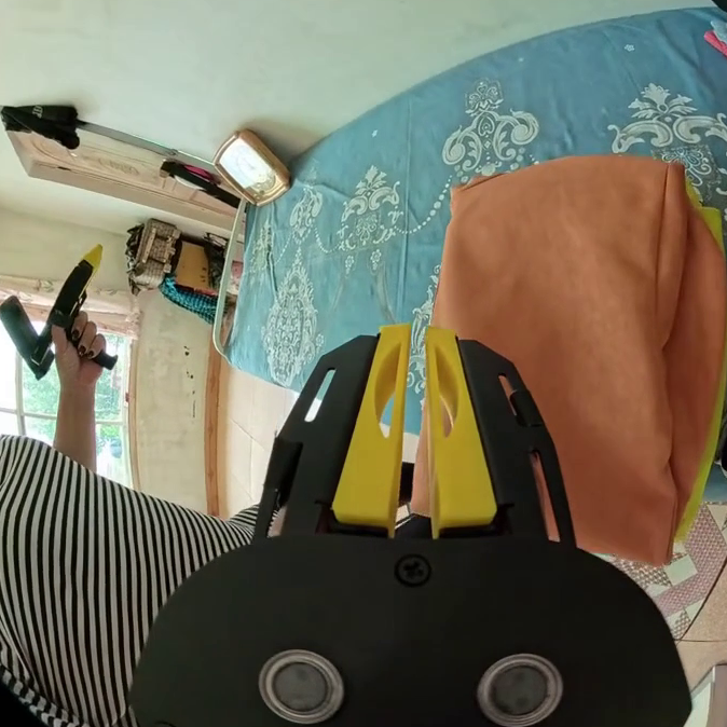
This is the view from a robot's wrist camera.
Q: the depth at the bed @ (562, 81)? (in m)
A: 0.363 m
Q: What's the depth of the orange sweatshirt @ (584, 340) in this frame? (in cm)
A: 21.1 cm
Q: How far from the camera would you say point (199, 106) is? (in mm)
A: 870 mm
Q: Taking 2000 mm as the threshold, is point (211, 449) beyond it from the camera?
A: yes
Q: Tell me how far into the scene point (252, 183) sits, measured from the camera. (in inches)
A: 52.5 in
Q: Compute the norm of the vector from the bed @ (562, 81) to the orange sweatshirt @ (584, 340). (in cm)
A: 63.5 cm
